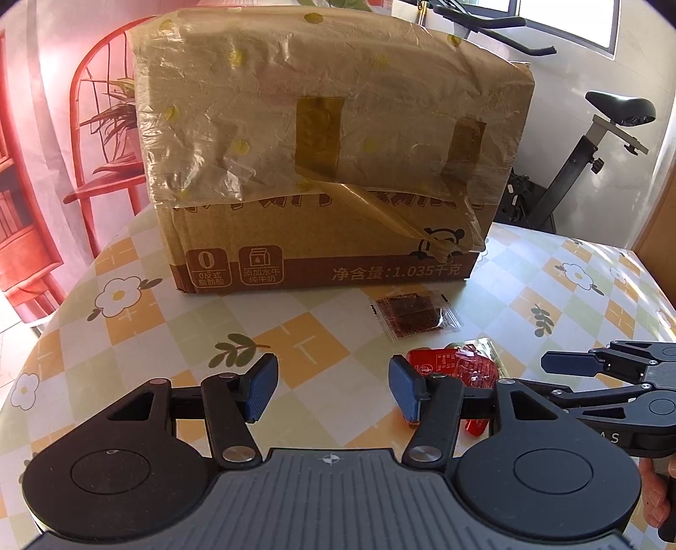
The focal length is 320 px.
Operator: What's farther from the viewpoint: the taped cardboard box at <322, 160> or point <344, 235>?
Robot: point <344, 235>
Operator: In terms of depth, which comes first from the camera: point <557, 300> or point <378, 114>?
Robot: point <378, 114>
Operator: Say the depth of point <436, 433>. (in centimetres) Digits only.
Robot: 6.5
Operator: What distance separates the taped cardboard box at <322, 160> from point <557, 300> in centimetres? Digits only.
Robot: 29.5
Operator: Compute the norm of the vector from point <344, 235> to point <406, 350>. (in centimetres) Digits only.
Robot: 10.1
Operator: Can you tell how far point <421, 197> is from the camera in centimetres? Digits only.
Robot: 22.6
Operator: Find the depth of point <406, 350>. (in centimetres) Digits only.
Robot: 23.4
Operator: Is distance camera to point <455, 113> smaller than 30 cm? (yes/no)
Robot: yes
